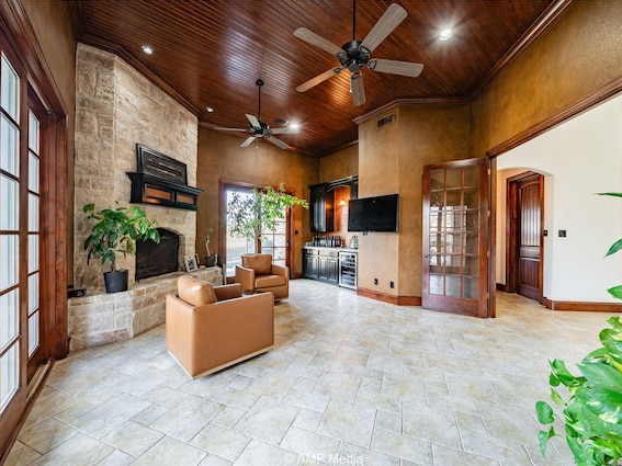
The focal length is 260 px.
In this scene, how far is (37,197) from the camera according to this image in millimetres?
2531

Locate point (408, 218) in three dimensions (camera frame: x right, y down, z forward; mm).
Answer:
(1725, -252, 4441)

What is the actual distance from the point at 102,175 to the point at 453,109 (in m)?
5.20

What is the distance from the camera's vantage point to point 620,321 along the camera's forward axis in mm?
738

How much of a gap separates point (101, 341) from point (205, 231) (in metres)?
2.97

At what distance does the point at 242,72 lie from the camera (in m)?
3.69

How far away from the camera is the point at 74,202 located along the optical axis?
3.03m

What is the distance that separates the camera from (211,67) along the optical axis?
3.59m

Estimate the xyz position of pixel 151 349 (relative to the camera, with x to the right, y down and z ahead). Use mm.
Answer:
(-1670, 1230, 2845)

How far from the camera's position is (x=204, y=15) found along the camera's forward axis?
2713mm

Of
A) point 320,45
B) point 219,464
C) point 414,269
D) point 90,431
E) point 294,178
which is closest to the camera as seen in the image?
point 219,464

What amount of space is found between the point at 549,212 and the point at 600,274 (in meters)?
1.22

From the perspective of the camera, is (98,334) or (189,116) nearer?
(98,334)

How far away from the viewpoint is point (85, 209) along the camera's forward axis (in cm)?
291

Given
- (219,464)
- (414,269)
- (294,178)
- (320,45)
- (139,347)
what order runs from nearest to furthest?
(219,464) < (320,45) < (139,347) < (414,269) < (294,178)

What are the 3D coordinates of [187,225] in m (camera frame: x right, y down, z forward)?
(-2.14, -0.14, 4.64)

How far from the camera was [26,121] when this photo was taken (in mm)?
1846

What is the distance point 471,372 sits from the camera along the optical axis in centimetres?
228

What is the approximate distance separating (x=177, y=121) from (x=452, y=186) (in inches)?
182

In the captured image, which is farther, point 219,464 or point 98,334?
point 98,334

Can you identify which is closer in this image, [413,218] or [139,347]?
[139,347]

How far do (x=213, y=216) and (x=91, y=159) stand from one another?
275 cm

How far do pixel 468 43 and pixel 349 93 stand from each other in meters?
1.73
